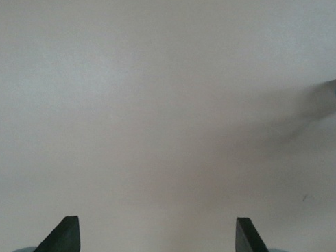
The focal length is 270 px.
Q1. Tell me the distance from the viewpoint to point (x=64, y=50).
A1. About 58.0cm.

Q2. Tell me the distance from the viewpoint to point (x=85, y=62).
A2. About 58.3cm.

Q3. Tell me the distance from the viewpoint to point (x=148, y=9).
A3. About 56.0cm.

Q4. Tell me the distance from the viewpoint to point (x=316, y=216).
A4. About 62.7cm.

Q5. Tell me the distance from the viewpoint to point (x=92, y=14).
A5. About 56.6cm.

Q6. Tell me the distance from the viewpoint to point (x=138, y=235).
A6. About 64.9cm.

